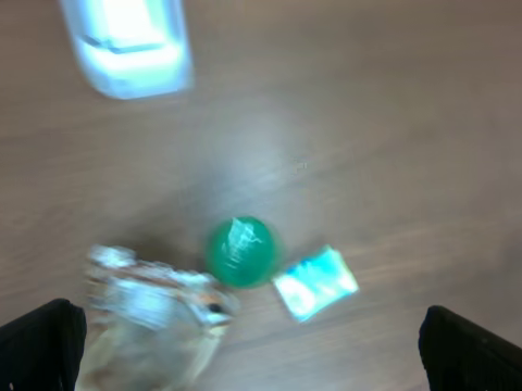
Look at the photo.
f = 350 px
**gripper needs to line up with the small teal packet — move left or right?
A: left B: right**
B

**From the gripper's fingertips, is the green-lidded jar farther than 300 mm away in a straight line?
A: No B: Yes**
A

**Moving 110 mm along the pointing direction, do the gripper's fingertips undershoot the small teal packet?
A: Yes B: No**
A

